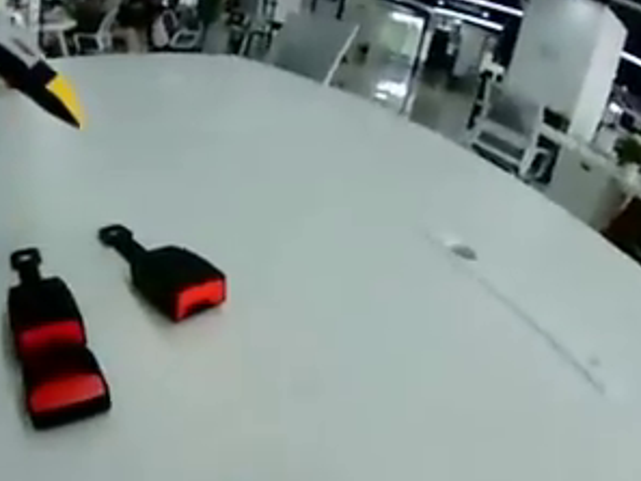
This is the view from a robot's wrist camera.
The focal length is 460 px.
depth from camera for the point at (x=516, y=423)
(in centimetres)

approximately 32.6 cm

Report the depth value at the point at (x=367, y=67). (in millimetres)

approximately 5862 mm

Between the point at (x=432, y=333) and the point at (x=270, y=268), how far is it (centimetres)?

approximately 16.0 cm

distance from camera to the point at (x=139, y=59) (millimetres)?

approximately 1535 mm

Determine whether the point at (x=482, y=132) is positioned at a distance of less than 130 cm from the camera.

no

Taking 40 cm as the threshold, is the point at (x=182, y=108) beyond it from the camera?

yes

